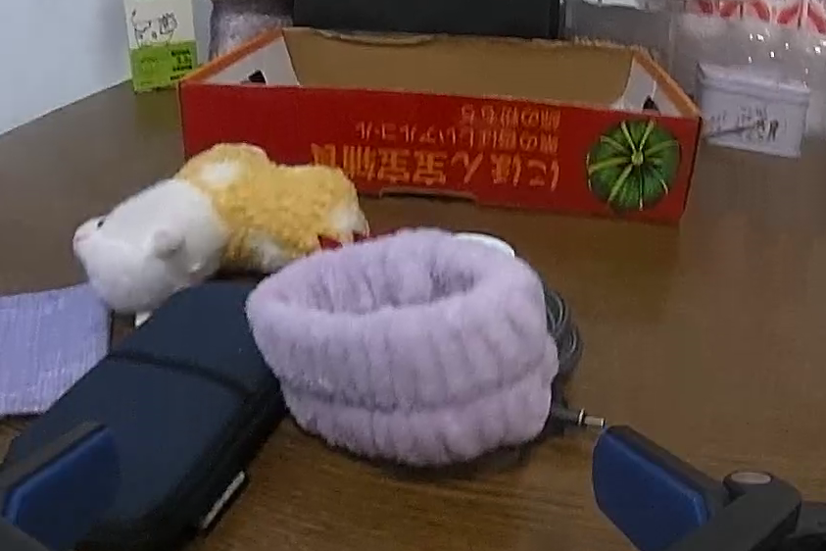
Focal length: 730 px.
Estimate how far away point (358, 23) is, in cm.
67.9
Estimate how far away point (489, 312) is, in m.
0.201
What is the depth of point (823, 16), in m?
0.566
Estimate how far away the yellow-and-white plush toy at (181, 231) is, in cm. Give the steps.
Real span ≈ 13.0 cm
Edges: (83, 269), (342, 171)
Apparent span = √((342 − 83)² + (269 − 171)²) = 277 px
Depth = focal length × real span / apparent span = 730 × 13.0 / 277 = 34.3 cm
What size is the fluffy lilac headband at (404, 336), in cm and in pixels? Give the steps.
Real span ≈ 7.6 cm
Edges: (379, 236), (438, 467)
Apparent span = √((438 − 379)² + (467 − 236)²) = 238 px
